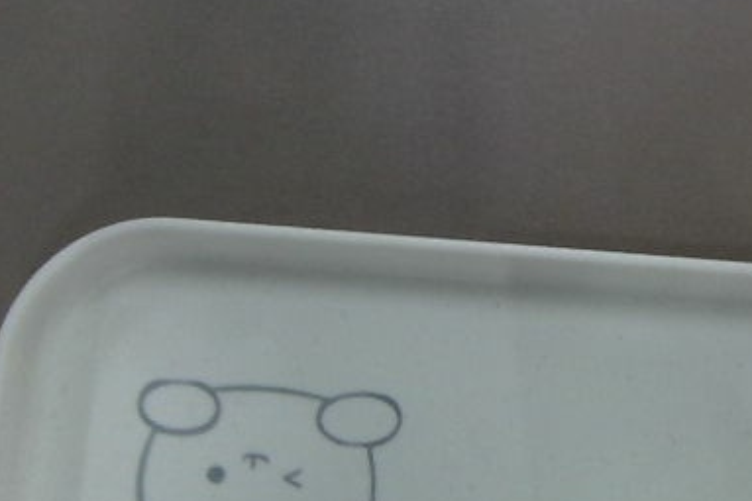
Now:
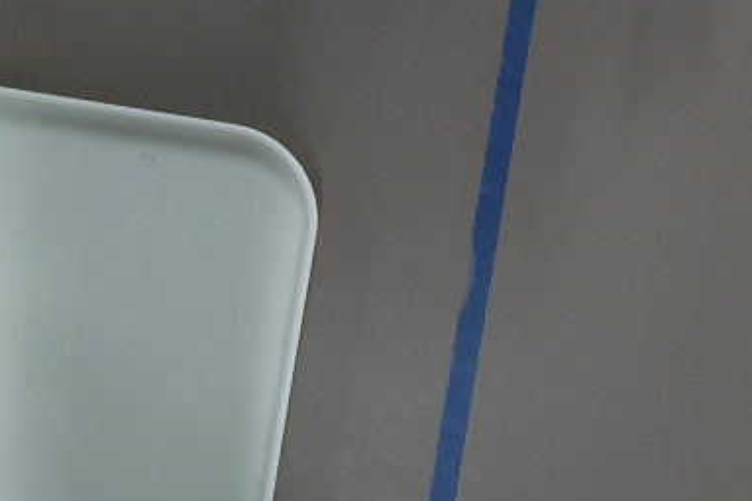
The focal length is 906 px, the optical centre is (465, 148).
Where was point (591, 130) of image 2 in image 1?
out of view
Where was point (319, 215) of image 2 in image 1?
out of view
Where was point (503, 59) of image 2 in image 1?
out of view
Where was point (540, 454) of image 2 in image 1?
out of view
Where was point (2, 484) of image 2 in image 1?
out of view
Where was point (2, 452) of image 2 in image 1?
out of view
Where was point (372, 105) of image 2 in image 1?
out of view
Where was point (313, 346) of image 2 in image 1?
out of view
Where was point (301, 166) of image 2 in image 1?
out of view
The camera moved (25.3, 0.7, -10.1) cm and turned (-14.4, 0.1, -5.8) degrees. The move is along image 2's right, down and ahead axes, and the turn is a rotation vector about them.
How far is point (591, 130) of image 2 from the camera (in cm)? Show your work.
Match in image 1: out of view, so can't triangulate
Estimated depth: about 35.2 cm
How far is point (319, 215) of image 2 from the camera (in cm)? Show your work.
Match in image 1: out of view, so can't triangulate
Estimated depth: about 34.5 cm
